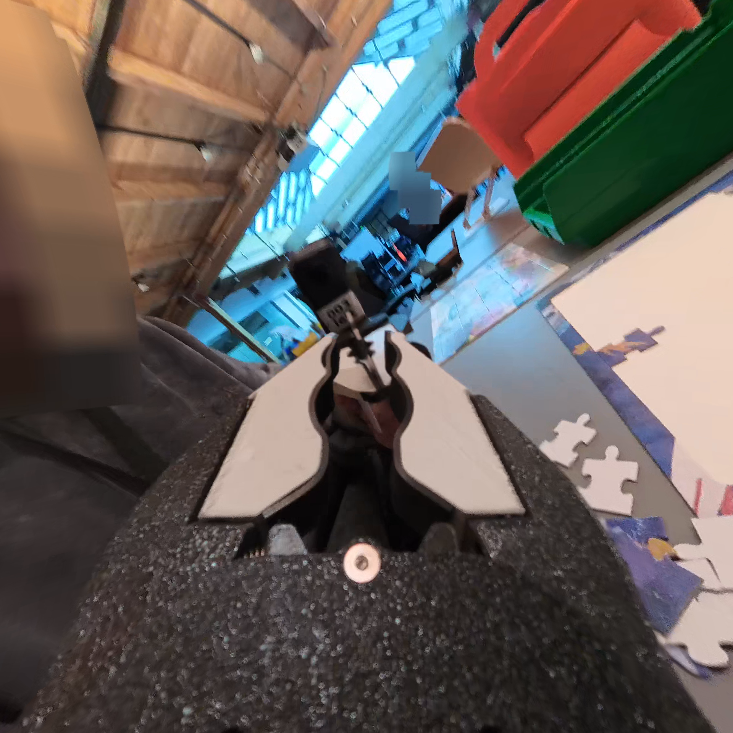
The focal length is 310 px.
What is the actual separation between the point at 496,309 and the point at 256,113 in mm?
5177

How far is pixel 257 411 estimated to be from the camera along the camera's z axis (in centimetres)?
8.8

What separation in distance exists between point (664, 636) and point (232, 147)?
230.66 inches

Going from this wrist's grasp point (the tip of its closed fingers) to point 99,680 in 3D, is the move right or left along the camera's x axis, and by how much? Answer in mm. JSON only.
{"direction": "left", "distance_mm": 34}

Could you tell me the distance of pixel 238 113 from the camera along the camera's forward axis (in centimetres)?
364.0

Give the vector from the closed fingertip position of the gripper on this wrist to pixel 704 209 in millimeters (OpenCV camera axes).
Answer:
(310, -129, 129)

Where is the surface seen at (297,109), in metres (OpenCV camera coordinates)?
(-1.028, -3.813, 4.561)

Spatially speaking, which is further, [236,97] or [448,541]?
[236,97]

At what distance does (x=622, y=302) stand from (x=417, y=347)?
185 millimetres

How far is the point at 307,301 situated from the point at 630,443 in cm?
25.5

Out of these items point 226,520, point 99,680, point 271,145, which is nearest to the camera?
point 99,680

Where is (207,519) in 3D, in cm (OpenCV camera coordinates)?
(-3.2, 3.1, 6.2)

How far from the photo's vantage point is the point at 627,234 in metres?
0.34

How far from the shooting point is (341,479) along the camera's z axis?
0.38 m

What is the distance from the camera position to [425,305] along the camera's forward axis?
0.81 m

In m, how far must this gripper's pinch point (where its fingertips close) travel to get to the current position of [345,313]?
0.15

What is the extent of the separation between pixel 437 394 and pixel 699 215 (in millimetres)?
367

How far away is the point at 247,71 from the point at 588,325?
5.13 meters

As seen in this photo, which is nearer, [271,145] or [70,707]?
[70,707]

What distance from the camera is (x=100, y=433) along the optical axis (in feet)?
0.94

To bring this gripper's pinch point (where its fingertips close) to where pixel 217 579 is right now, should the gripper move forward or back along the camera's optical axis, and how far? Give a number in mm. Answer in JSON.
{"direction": "back", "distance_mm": 103}

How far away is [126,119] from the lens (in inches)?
116.75

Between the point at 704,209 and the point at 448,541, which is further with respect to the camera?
the point at 704,209

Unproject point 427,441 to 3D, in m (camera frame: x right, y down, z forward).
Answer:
(0.016, 0.019, 0.079)

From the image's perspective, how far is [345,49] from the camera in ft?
13.62

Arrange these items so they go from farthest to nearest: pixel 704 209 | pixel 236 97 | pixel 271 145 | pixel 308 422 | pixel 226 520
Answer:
pixel 271 145
pixel 236 97
pixel 704 209
pixel 308 422
pixel 226 520

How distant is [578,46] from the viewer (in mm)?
487
